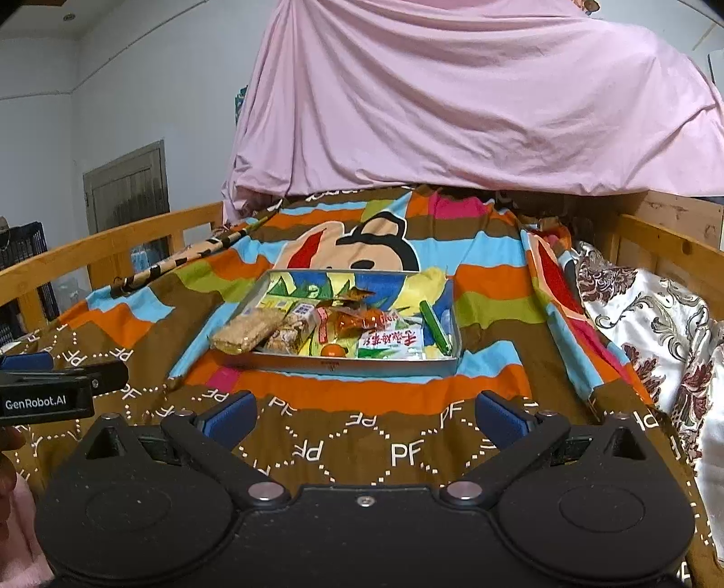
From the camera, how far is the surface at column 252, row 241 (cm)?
It's roughly 76.7 centimetres from the lens.

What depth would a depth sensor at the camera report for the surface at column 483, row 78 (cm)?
It's roughly 65.7 centimetres from the lens.

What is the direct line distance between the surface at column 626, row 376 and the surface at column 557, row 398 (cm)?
It's about 8.7 centimetres.

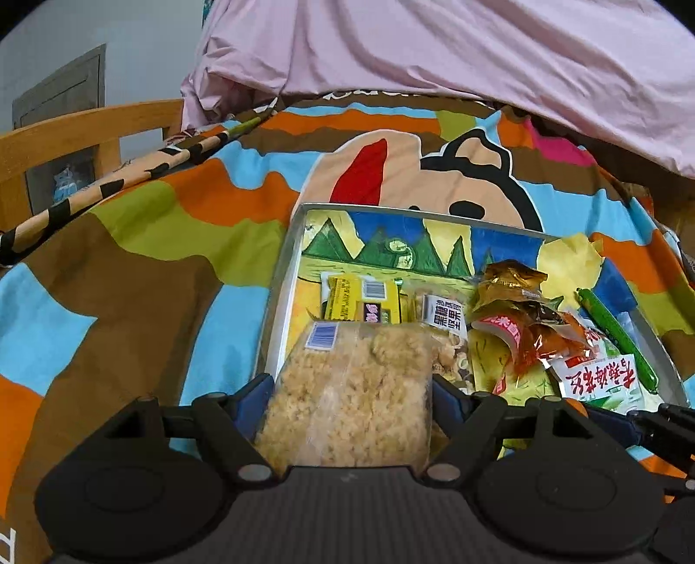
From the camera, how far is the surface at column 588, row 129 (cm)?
It's roughly 40.2 centimetres from the lens.

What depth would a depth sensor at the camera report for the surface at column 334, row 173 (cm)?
It's roughly 34.6 centimetres from the lens.

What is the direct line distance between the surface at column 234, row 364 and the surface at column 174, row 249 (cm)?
It's about 10.9 centimetres.

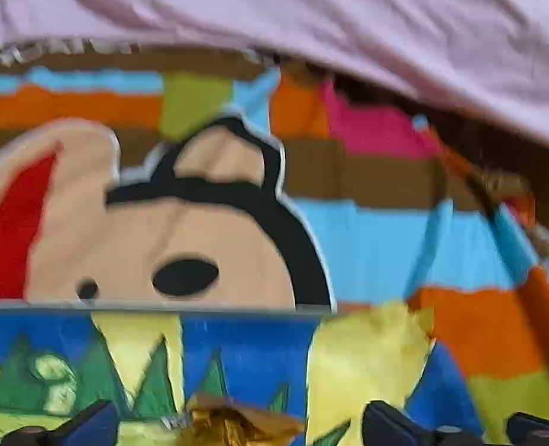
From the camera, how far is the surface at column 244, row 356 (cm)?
It's roughly 26.8 centimetres from the lens.

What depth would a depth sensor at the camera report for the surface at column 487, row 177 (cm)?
It's roughly 54.5 centimetres from the lens.

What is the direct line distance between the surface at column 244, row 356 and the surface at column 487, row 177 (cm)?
It's about 44.1 centimetres.

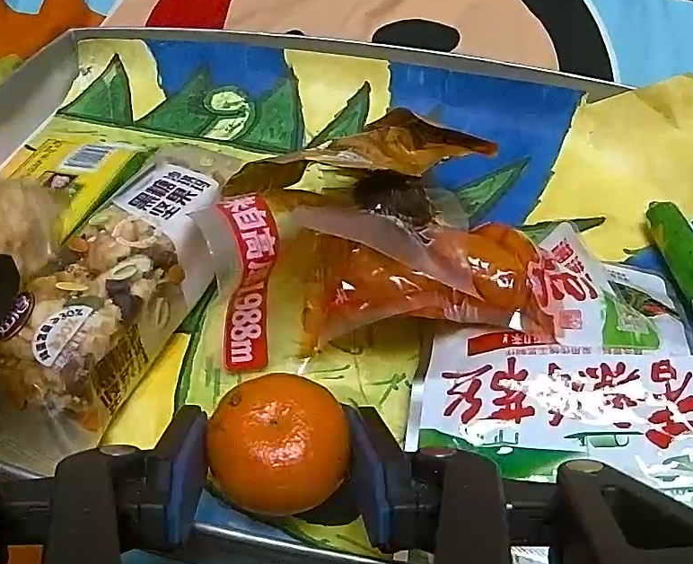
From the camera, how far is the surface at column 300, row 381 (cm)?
It's roughly 14.3 centimetres from the lens.

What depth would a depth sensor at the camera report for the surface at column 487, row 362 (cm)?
It's roughly 19.6 centimetres from the lens.

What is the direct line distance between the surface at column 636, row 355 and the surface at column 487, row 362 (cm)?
It's about 4.6 centimetres.

